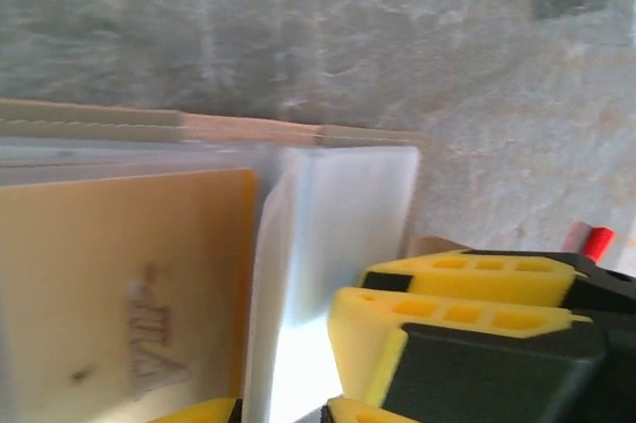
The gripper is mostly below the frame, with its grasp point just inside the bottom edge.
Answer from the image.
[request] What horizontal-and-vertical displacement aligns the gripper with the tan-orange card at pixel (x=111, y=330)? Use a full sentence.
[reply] Relative to where the gripper currently aims, the tan-orange card at pixel (x=111, y=330) lies 3.6 cm to the left and 1.7 cm up.
